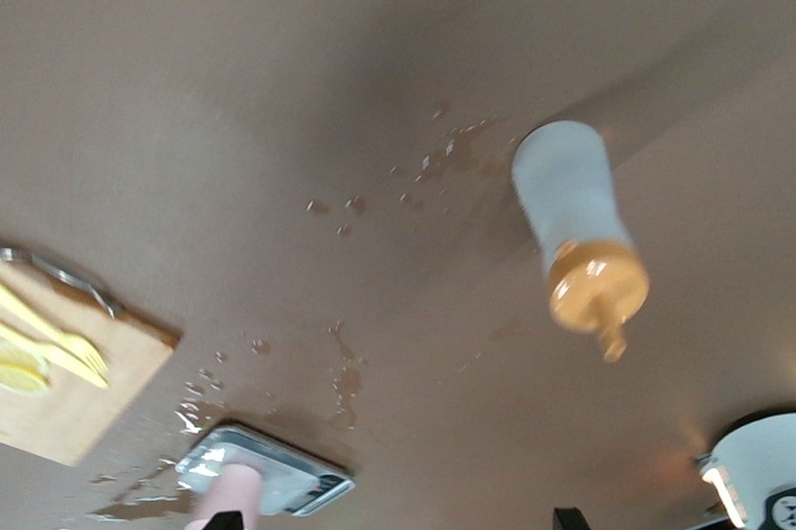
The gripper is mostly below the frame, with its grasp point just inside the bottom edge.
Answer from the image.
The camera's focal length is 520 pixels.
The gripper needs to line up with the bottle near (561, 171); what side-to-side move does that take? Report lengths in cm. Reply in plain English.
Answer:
The left/right displacement of the bottle near (561, 171) relative to the tool tip is 9.5 cm to the right.
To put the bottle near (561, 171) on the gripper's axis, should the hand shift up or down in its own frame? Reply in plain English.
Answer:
In the tool frame, pointing straight at the bottle near (561, 171) requires the gripper to move up.
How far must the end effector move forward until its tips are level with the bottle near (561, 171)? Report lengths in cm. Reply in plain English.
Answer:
Moving straight along its axis, the tool tip reaches the level of the bottle near (561, 171) after 19.1 cm.
